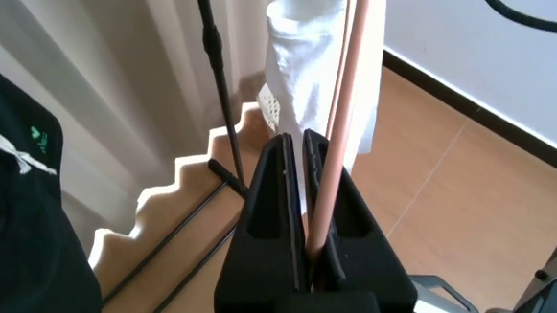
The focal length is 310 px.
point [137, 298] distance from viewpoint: 1.10 metres
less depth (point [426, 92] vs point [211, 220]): point [211, 220]
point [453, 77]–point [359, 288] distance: 1.63 metres
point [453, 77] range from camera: 1.45 metres
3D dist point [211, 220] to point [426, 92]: 1.20 metres
